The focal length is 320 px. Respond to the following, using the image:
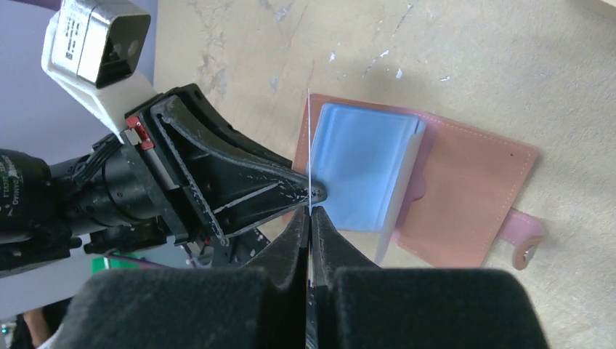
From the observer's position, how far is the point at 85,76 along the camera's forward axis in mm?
164

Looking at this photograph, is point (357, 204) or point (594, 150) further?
point (357, 204)

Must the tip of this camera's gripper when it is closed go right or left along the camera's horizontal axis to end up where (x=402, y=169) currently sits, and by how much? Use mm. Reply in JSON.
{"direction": "right", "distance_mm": 64}

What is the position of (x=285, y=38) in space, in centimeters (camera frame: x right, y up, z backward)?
(-3.0, 14.5, -32.3)

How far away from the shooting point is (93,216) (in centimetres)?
21.4

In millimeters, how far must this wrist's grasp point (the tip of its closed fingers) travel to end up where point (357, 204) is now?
86

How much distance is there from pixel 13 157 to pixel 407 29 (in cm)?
26.6

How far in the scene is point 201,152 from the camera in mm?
197

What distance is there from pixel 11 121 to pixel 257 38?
0.459 m

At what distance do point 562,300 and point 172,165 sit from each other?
0.813ft

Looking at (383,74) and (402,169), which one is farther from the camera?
(383,74)

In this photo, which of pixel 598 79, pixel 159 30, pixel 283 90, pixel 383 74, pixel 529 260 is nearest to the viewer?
pixel 598 79

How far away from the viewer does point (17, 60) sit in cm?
47.7

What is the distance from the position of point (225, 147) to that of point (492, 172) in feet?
0.569

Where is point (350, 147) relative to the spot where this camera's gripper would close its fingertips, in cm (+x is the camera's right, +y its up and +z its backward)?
(2.6, 3.6, -6.0)

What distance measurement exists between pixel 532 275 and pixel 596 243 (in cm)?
4.0

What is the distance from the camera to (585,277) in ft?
0.587

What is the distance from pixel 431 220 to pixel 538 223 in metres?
0.069

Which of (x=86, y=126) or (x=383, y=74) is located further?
(x=86, y=126)

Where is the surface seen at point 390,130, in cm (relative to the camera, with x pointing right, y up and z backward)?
(5.0, 3.3, -20.8)

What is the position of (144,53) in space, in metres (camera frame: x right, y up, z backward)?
(-0.306, 0.227, -0.562)

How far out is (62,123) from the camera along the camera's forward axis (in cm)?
55.3

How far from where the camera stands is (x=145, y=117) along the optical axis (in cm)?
17.4

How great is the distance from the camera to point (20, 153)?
0.185m

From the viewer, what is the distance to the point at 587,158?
0.172m

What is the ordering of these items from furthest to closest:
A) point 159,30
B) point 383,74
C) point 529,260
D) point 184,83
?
1. point 159,30
2. point 184,83
3. point 383,74
4. point 529,260

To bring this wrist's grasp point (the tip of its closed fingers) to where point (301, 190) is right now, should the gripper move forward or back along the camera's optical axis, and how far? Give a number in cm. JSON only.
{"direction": "forward", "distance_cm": 6.9}
